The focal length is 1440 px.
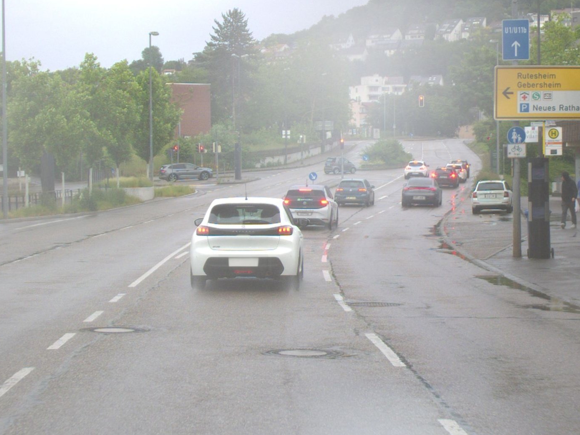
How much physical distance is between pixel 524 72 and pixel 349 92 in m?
3.88

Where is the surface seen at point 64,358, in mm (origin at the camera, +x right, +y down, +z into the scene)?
(-2082, 1289, 13295)

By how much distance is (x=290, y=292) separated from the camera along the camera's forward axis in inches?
845

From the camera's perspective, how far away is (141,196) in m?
76.1

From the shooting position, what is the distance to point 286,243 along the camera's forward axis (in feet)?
70.4

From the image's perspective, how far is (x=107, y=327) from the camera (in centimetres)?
1631

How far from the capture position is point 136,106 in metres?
75.5

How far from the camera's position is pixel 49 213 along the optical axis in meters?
58.0

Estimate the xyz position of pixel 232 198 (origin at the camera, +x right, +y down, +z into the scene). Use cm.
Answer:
(-91, -30, 2263)

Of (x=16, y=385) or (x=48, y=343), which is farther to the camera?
(x=48, y=343)

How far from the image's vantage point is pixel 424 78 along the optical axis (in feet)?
106

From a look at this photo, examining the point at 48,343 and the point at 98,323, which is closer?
the point at 48,343

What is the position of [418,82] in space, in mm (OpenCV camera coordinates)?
(2862, -2989, 32274)

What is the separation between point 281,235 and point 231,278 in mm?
1227

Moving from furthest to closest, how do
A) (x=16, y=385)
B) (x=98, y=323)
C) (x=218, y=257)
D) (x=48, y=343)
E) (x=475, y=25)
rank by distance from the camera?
(x=475, y=25)
(x=218, y=257)
(x=98, y=323)
(x=48, y=343)
(x=16, y=385)

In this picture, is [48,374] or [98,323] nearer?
[48,374]

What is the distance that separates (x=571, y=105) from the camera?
3181 cm

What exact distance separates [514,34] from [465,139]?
8.29 ft

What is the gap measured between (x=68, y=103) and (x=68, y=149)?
508cm

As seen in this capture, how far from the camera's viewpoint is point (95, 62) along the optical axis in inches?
2765

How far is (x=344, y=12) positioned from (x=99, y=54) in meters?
39.5

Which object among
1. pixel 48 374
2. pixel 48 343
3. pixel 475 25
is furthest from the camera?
pixel 475 25

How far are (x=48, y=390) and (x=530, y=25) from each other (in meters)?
22.6
